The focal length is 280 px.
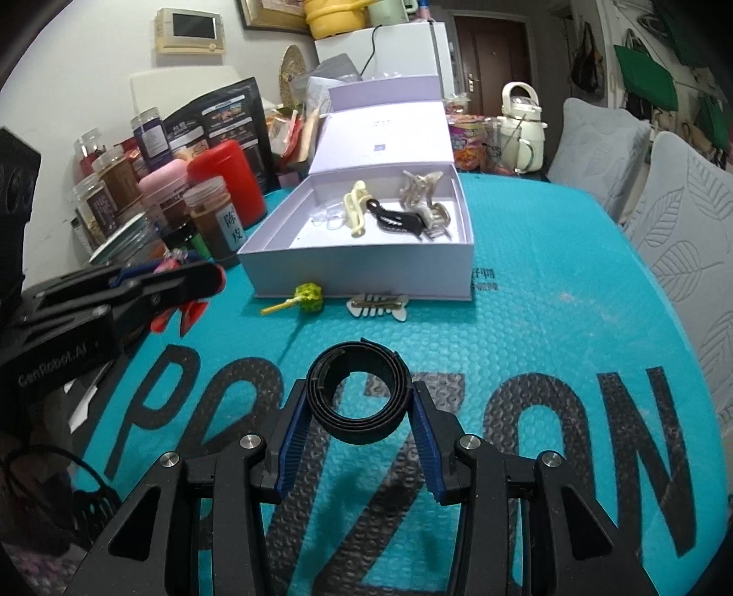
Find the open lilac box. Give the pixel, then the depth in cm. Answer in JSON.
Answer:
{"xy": [366, 270], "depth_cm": 24.0}

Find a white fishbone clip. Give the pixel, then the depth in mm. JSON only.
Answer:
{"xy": [378, 306], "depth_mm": 246}

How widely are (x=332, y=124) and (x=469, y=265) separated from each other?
42.0 centimetres

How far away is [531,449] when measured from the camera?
139mm

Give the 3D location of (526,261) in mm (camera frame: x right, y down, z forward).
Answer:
(176, -54, 258)

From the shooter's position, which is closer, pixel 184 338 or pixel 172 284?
pixel 172 284

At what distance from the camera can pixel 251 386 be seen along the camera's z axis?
213 millimetres

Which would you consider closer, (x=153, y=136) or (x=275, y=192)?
(x=153, y=136)

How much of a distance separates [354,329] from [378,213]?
0.186 metres

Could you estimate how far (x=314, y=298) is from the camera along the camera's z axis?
0.807 ft

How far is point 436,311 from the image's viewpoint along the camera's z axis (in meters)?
0.234

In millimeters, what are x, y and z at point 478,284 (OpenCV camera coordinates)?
(111, -26, 248)

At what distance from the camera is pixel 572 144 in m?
0.564

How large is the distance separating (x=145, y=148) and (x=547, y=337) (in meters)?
0.614

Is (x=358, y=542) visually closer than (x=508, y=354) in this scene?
Yes

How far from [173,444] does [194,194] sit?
10.84 inches

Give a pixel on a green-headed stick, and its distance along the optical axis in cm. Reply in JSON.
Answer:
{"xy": [308, 297], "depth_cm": 24.5}

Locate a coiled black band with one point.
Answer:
(358, 389)

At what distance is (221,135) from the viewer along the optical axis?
40.5 centimetres

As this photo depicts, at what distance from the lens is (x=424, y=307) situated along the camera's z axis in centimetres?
24.0

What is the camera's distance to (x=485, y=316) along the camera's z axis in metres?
0.220

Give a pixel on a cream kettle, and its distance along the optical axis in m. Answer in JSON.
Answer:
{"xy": [522, 128], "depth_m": 0.382}
